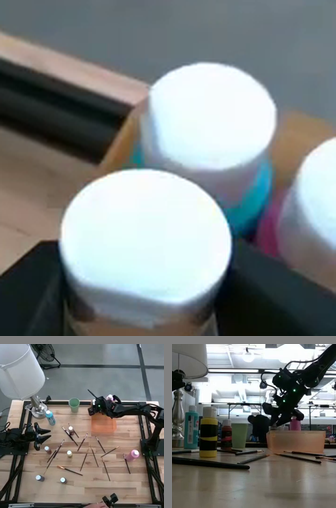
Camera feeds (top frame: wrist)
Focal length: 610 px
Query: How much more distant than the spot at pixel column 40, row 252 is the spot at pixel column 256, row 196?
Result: about 4.5 cm
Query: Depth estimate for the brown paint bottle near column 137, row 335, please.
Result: about 9.5 cm
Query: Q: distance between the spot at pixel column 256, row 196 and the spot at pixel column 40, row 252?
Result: about 6.0 cm
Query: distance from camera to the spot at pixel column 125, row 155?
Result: about 15.3 cm
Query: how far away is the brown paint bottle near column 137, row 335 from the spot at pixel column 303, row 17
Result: about 130.2 cm
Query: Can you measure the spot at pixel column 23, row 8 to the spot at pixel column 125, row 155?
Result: about 128.6 cm
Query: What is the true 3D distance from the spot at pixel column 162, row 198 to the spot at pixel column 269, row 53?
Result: about 121.6 cm
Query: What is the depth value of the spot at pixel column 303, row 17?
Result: about 132.0 cm
